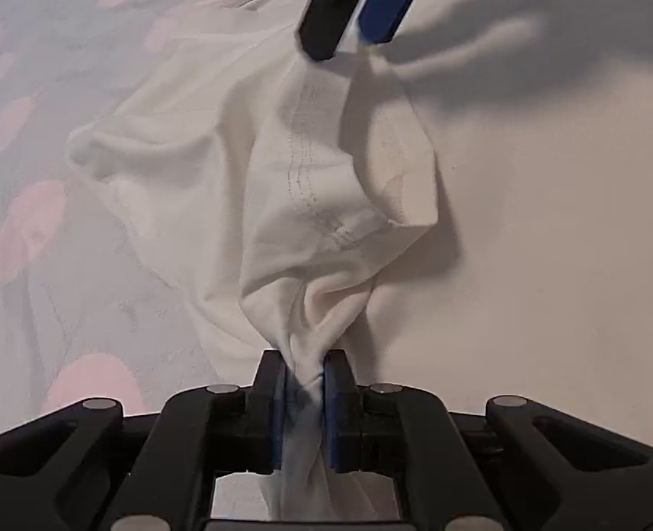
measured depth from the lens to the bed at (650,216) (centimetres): 17
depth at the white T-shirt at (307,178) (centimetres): 18
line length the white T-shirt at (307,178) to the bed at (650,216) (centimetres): 11
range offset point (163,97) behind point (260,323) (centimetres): 11
